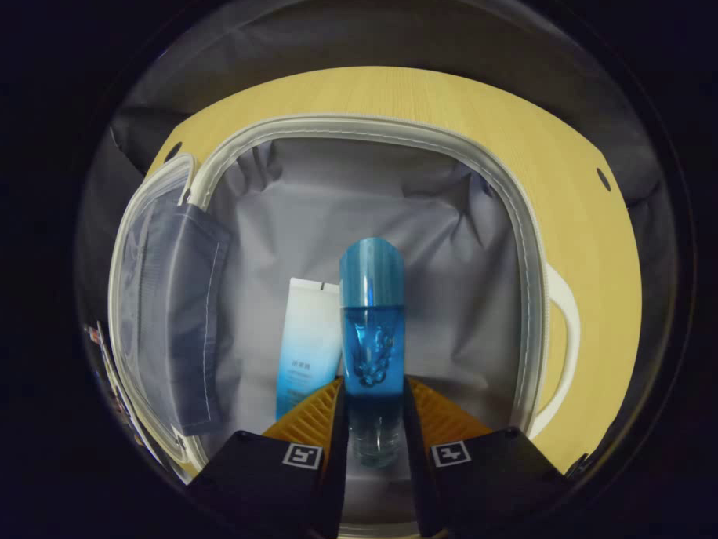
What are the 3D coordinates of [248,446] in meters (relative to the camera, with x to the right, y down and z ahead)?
(-0.038, 0.065, 0.060)

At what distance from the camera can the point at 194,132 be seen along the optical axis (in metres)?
0.27

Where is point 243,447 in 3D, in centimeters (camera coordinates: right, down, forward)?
(-3.9, 6.5, 5.8)

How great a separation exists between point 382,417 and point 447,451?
0.06 m

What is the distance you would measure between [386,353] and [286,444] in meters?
0.07

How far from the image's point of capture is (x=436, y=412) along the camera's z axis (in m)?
0.09

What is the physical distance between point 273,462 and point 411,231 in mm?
167

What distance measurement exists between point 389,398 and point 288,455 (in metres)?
0.07

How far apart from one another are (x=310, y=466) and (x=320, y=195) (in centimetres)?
18.6

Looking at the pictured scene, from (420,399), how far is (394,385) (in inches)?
0.62

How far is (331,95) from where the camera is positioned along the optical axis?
22.8 cm

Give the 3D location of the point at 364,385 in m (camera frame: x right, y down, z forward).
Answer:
(0.002, 0.064, 0.114)

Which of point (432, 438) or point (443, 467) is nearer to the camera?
point (443, 467)

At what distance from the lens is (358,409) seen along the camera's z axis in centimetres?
11.4

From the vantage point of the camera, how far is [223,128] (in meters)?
0.25

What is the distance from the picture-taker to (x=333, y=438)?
0.08 metres

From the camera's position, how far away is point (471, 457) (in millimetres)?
52

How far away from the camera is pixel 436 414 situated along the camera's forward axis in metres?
0.09

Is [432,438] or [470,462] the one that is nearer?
[470,462]

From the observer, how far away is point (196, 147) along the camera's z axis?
25.2cm
